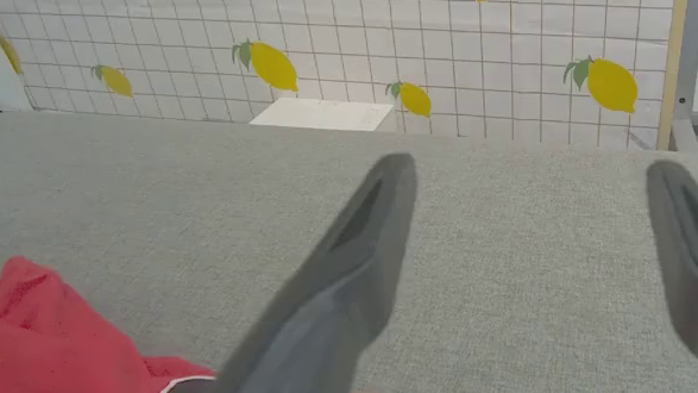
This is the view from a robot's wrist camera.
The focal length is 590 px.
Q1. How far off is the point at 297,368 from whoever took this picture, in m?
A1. 0.077 m

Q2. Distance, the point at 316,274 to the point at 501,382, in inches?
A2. 7.9 in

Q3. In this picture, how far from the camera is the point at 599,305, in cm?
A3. 28.3 cm

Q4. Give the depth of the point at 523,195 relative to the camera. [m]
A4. 0.376 m

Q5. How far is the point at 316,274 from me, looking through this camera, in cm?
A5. 8.8 cm

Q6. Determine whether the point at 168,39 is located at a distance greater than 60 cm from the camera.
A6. Yes

